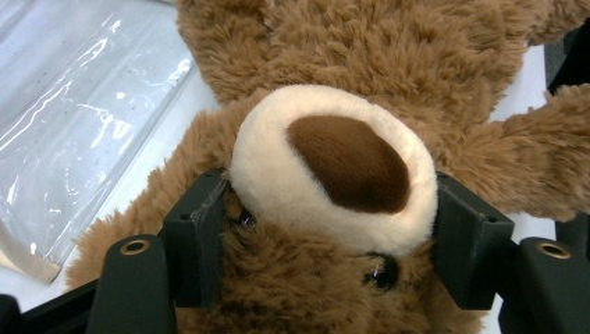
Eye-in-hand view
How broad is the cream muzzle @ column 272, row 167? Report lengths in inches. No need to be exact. approx. 2 in
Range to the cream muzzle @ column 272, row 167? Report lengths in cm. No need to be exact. approx. 8 cm
